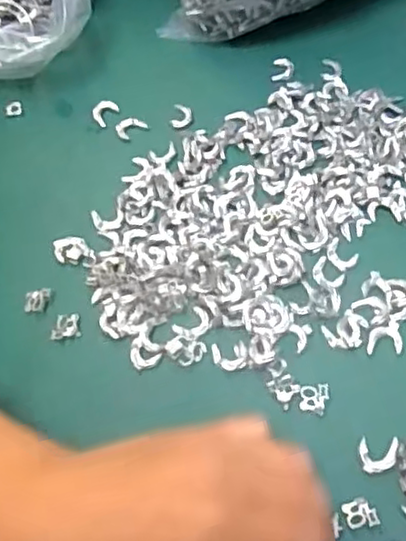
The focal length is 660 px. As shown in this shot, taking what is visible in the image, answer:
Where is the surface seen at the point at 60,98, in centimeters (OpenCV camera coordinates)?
(-9.6, -11.6, 43.5)

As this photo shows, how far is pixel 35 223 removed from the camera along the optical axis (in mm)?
389

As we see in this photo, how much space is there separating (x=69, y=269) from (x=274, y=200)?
0.121 m

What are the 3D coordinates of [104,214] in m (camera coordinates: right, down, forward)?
(-0.057, -0.034, 0.388)

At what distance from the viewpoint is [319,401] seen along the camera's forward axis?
0.331 meters

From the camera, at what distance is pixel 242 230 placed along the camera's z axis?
37.3 cm

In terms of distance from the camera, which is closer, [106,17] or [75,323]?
[75,323]

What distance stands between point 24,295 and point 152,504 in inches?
6.55

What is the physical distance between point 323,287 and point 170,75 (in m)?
0.183

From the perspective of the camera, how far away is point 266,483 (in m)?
0.254

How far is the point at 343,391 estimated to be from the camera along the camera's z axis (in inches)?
13.16

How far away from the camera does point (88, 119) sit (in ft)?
1.392

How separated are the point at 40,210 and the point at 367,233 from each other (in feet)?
0.622

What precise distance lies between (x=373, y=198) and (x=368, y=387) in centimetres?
10.5

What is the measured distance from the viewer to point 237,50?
43.9cm

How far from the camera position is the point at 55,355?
356 millimetres

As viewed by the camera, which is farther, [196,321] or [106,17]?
[106,17]

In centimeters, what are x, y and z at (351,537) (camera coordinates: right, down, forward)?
(6.4, 11.0, 30.6)

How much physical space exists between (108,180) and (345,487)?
0.687ft

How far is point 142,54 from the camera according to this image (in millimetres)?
448
